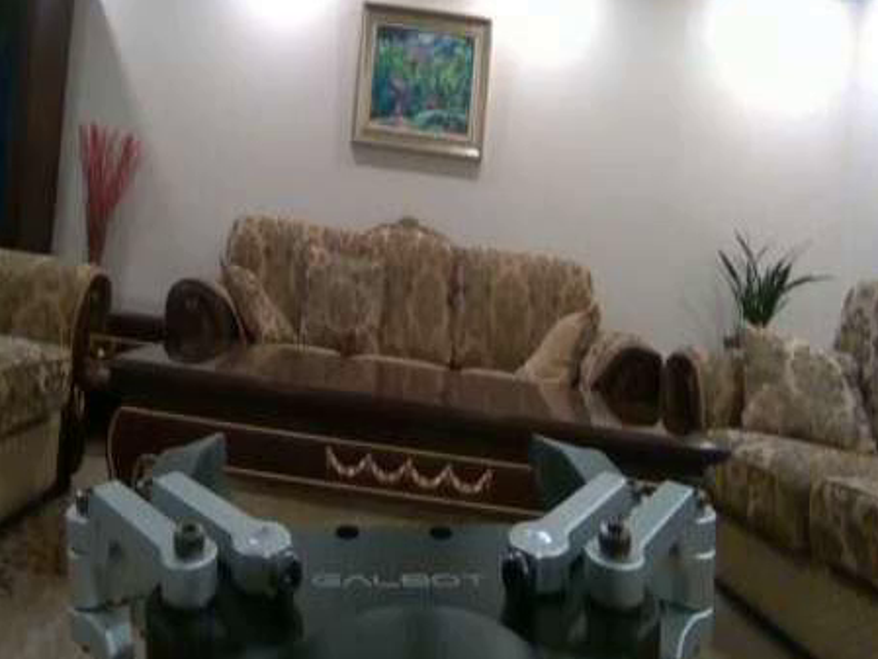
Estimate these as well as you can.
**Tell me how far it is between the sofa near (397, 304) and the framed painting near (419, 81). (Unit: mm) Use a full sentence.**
From the sofa near (397, 304) to the framed painting near (419, 81) it is 1054 mm.

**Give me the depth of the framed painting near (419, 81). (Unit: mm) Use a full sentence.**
The depth of the framed painting near (419, 81) is 3785 mm.

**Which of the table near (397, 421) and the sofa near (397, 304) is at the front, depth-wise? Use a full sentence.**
Checking the table near (397, 421) against the sofa near (397, 304), the one with less depth is the table.

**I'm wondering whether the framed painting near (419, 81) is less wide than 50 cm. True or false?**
False.

